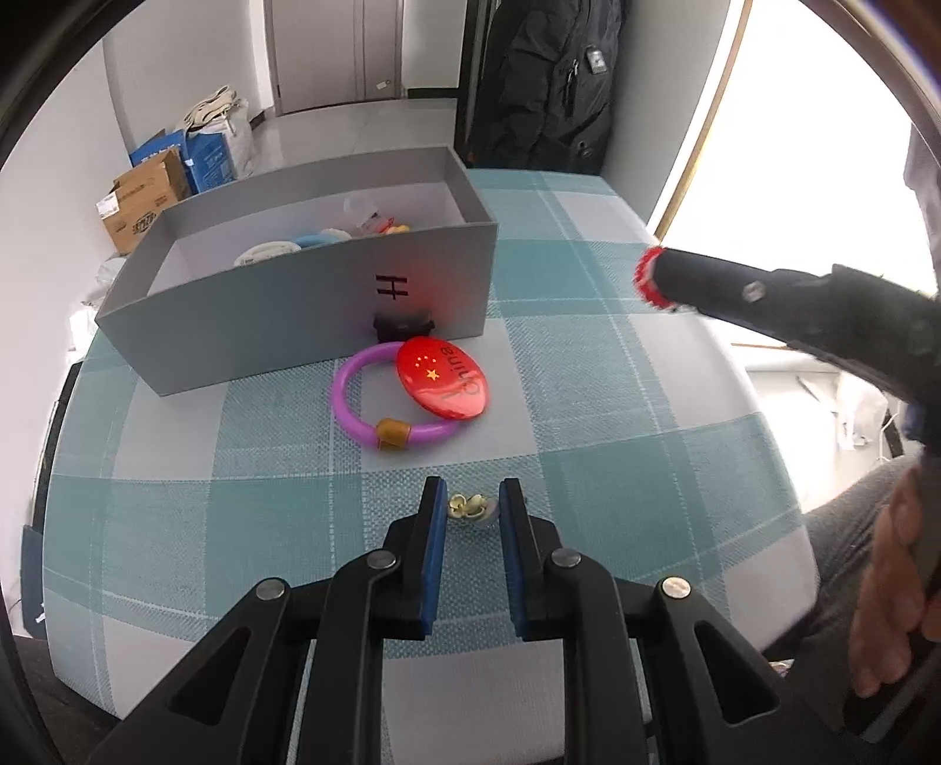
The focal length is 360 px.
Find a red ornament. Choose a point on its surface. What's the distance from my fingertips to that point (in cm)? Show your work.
Where the fingertips would meet: pixel (469, 496), depth: about 13.1 cm
Red ornament: pixel (439, 375), depth: about 14.0 cm
Ahead = object depth - fingertip depth = 14.0 - 13.1 = 0.9 cm
Right of the fingertips: about -1.1 cm
Down from the fingertips: about -4.5 cm
Distance = sqrt(ahead^2 + right^2 + down^2) = sqrt(0.9^2 + (-1.1)^2 + (-4.5)^2) = 4.7 cm
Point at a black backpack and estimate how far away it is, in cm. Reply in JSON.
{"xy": [544, 94], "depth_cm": 32.5}
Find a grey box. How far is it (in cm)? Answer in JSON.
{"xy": [191, 319], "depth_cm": 11.1}
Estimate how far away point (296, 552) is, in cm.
11.5
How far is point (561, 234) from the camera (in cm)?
22.7
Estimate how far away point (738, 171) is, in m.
0.242
